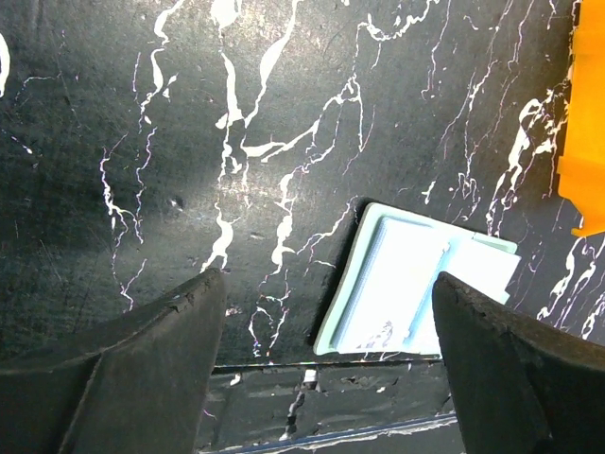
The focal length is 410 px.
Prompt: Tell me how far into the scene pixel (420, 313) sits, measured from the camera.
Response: About 287 mm.

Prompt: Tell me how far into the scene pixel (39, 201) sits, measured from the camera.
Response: About 174 mm.

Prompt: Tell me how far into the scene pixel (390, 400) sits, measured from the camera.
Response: About 332 mm.

